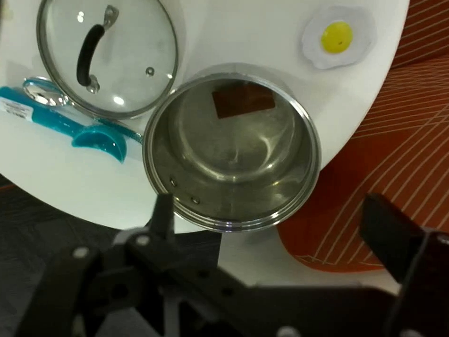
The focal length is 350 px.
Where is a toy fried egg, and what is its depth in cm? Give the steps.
Location: (338, 38)
Edges: (301, 42), (374, 28)
Span in the image = sqrt((374 - 301)^2 + (42 - 28)^2) = 74 px
True span ≈ 7.4 cm
Distance from the camera = focal length * true span / span in the image = 350 * 7.4 / 74 = 35.0 cm
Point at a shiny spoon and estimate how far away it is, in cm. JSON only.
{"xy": [45, 93], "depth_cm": 43.6}
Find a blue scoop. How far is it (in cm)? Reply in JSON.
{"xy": [52, 120], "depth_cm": 44.4}
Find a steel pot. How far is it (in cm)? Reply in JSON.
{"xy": [232, 152], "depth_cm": 45.1}
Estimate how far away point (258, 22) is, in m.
0.37
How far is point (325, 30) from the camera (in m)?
0.36
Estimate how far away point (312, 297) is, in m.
0.09
